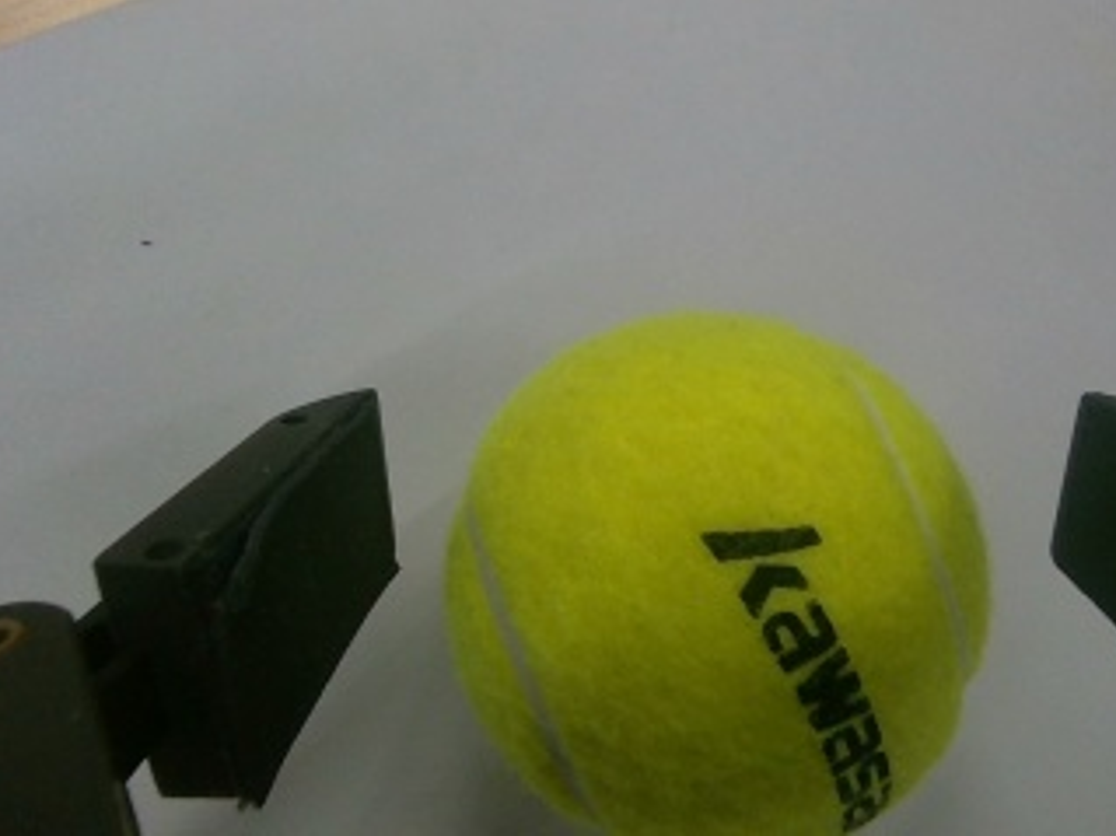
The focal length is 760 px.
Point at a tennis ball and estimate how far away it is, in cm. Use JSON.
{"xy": [718, 582], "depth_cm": 6.9}
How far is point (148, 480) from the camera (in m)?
0.122
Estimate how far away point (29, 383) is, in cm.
12.4
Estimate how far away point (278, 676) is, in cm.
7.1
